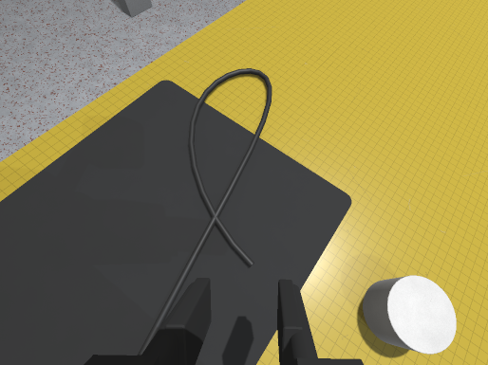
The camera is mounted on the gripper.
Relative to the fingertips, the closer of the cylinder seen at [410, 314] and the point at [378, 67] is the cylinder seen at [410, 314].
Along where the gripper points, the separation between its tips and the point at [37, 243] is 3.0 inches.
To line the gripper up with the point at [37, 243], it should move 6.8 inches left and 0.2 inches up.
